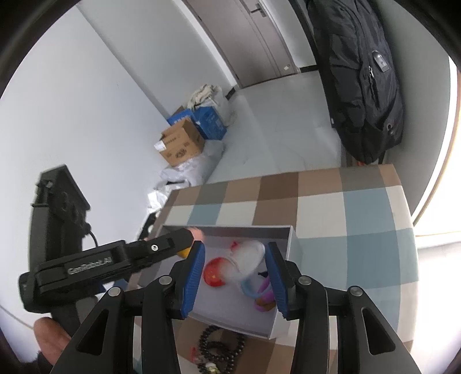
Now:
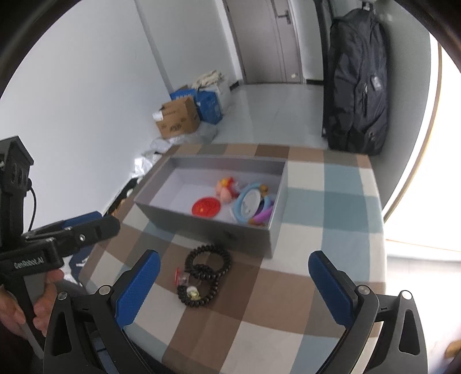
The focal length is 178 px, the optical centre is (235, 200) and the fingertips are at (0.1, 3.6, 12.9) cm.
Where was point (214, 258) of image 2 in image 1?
[227, 335]
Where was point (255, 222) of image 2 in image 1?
[263, 302]
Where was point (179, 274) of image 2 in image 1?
[195, 354]
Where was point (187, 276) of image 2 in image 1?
[202, 358]
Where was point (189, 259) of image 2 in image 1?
[202, 341]
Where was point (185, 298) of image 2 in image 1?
[205, 372]
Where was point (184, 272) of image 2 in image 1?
[199, 352]
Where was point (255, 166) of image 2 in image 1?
[256, 233]
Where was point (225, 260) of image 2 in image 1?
[238, 339]
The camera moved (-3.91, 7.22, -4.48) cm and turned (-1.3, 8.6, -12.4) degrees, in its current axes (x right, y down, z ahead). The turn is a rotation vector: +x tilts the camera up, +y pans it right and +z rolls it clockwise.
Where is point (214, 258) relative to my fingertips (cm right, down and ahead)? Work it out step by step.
Match in image 1: (227, 335)
Lens distortion: too large to triangulate
Estimated depth ≈ 20.4 cm
Right of the camera ≈ -2.5 cm
Down from the camera ≈ 7.0 cm
From the fingertips = (right, down, depth) - fingertips = (-2.5, 7.0, 20.4) - (0.1, 3.6, 12.9) = (-2.6, 3.4, 7.5) cm
Is that point where the fingertips would close? no
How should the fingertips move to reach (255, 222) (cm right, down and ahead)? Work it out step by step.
Match in image 1: (263, 302)
Lens distortion: too large to triangulate
Estimated depth ≈ 18.1 cm
Right of the camera = (x - centre x) · depth / focal length = (255 - 235) · 18.1 / 178 = 2.0 cm
Down from the camera = (y - centre y) · depth / focal length = (222 - 200) · 18.1 / 178 = 2.2 cm
From the fingertips = (right, down, depth) - fingertips = (2.0, 2.2, 18.1) - (0.1, 3.6, 12.9) = (1.9, -1.4, 5.2) cm
Is that point where the fingertips would close? no
